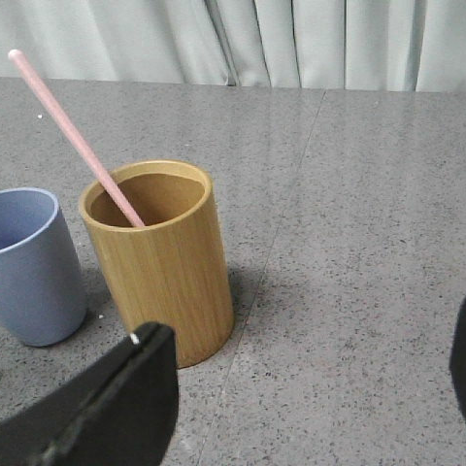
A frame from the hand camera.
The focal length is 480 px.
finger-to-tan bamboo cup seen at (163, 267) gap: 8.0 in
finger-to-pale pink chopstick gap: 10.1 in
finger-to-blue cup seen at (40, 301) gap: 11.5 in
